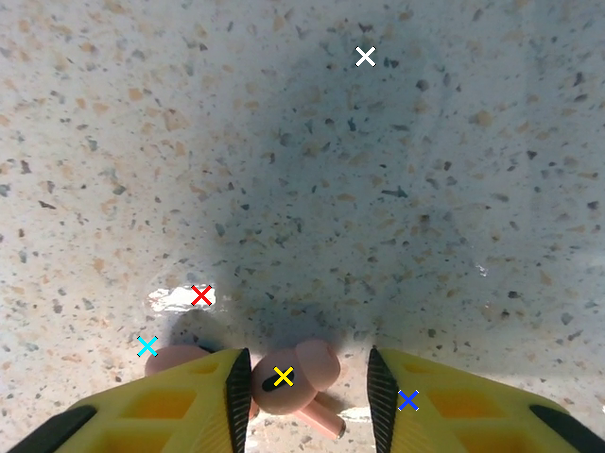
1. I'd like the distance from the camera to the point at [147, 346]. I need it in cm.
10.4 centimetres.
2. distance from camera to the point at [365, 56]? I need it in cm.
7.3 centimetres.
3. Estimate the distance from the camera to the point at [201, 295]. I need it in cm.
9.6 centimetres.
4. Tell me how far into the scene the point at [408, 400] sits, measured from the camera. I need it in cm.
6.3 centimetres.
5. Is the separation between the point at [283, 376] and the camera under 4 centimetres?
No.
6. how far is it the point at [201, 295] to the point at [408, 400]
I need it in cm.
5.7 centimetres.
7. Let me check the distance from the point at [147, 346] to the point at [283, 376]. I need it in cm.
4.3 centimetres.
